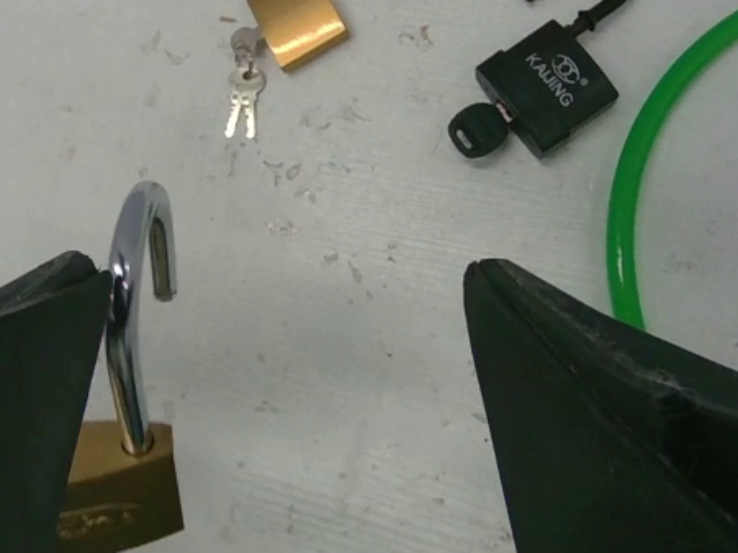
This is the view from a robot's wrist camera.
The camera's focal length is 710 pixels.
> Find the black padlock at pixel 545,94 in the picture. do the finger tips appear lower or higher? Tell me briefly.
The finger tips are lower in the picture.
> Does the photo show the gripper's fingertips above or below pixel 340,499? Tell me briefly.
The gripper's fingertips appear above pixel 340,499 in the photo.
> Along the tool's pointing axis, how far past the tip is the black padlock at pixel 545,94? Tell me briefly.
17.6 cm along the approach axis.
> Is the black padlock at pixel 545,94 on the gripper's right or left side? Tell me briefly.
I'd say right.
